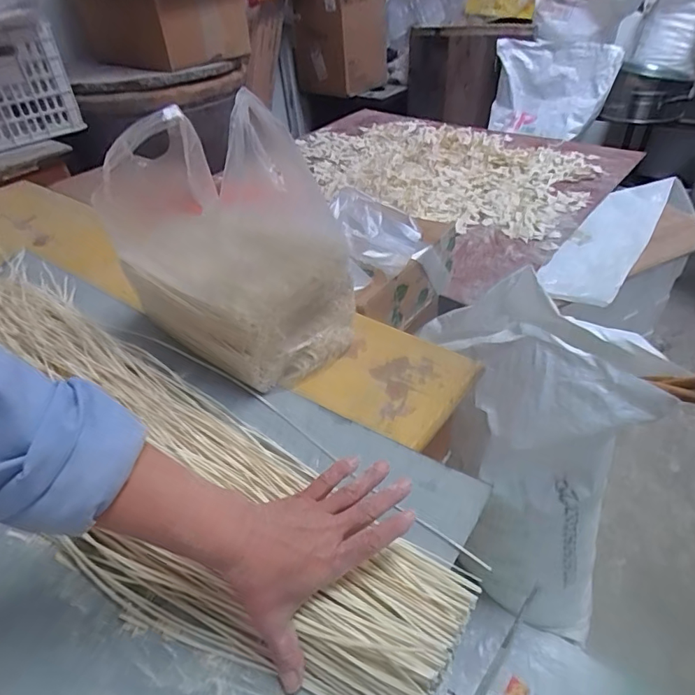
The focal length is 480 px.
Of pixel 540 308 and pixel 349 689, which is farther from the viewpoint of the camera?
pixel 540 308

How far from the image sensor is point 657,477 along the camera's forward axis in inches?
53.83

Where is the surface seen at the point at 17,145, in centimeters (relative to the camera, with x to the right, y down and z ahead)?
(-94.4, -57.7, 137.5)

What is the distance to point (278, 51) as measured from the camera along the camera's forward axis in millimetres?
2395

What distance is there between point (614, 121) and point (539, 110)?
1.065ft

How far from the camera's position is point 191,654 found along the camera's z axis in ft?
1.31

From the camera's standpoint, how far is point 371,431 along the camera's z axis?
0.56 meters

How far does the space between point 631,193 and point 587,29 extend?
1061 mm

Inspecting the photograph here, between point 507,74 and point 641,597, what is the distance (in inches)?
81.52

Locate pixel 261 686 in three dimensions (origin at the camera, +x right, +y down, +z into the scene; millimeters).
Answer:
(-68, 266, 376)

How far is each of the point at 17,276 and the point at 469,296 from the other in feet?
2.92

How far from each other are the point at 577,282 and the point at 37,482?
1104mm

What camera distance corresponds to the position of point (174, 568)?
0.43 meters

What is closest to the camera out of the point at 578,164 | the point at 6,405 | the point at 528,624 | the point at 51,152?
the point at 6,405

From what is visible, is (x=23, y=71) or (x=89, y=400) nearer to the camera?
(x=89, y=400)

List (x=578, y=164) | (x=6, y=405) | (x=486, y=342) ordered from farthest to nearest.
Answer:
(x=578, y=164) → (x=486, y=342) → (x=6, y=405)

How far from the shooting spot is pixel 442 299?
3.649 feet

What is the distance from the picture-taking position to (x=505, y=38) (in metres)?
2.07

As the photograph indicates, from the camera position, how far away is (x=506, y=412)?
727 millimetres

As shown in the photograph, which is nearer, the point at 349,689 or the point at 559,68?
the point at 349,689

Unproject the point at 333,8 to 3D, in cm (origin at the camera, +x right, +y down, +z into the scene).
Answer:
(-6.3, -149.3, 211.7)

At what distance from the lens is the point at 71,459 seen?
0.30 metres

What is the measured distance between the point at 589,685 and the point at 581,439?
699 millimetres
